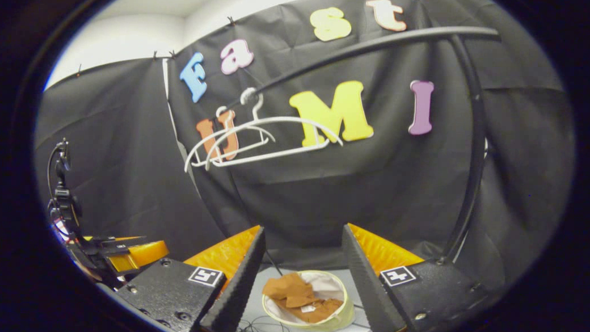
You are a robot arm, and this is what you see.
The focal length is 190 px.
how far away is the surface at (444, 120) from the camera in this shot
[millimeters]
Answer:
Roughly 470 mm
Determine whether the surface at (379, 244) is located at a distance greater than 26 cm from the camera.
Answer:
No
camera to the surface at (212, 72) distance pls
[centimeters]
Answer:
Roughly 58.4 cm
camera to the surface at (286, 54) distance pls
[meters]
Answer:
Roughly 0.496 m
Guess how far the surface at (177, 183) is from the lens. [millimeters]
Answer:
Roughly 690 mm
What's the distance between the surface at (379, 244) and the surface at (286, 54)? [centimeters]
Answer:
Roughly 62.6 cm
